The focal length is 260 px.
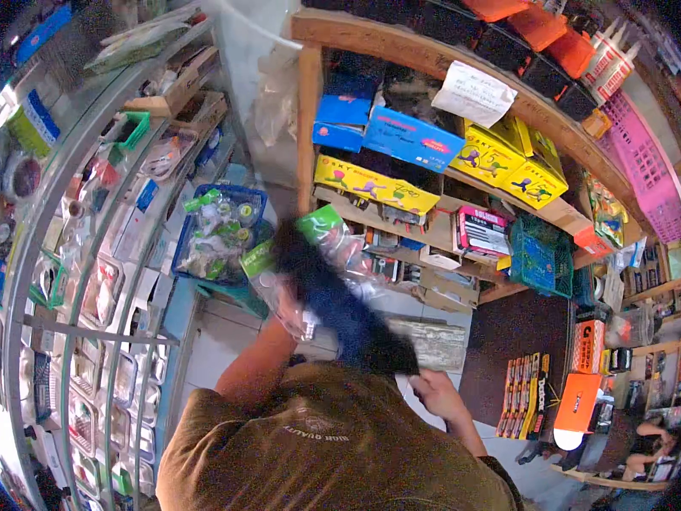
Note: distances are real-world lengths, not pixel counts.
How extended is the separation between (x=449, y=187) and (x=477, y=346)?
0.875 meters

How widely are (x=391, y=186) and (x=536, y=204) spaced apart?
0.393 meters

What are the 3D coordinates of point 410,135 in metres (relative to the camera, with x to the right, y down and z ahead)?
(0.134, -0.227, 0.448)

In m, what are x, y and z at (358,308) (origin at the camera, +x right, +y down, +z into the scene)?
(0.026, 0.078, 0.380)

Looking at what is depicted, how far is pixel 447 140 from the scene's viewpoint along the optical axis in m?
0.426

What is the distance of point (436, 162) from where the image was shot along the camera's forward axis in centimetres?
49.5

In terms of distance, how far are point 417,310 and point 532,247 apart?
735 mm

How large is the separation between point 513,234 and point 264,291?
792 millimetres

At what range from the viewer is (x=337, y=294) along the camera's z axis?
0.380m

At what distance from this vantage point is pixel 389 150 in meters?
0.508

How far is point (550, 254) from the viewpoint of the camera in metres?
0.740

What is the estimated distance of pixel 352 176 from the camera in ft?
2.101

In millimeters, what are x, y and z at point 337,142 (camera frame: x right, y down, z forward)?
(-5, -223, 486)

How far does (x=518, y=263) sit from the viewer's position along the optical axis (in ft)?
2.332

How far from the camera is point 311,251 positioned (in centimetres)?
38.4

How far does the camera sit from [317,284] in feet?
1.240
